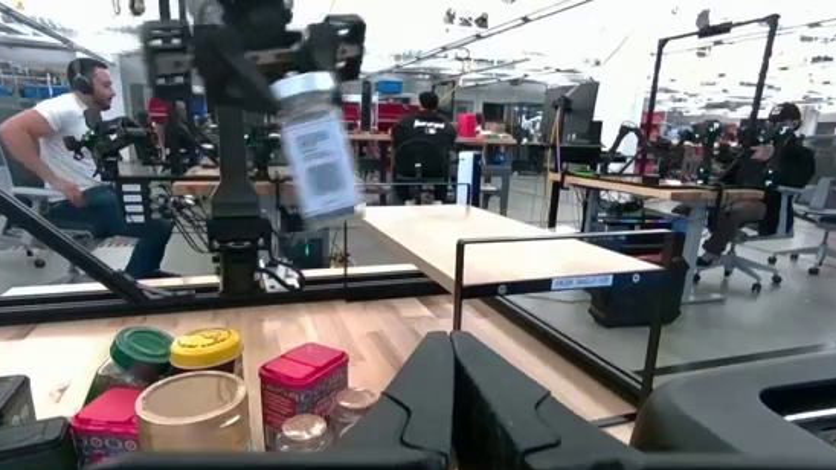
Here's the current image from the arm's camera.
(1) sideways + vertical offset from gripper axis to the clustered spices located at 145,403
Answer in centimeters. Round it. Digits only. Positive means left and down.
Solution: (15, 11)
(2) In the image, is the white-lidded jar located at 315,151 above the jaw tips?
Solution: yes
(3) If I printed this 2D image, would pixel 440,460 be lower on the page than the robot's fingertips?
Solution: yes
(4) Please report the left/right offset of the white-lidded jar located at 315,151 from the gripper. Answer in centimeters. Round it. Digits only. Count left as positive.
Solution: 7
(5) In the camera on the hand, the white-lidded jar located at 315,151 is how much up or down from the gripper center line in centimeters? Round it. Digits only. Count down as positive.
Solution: -1
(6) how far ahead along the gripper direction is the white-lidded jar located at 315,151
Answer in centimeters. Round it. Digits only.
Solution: 28
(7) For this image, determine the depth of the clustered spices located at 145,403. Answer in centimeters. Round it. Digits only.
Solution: 28
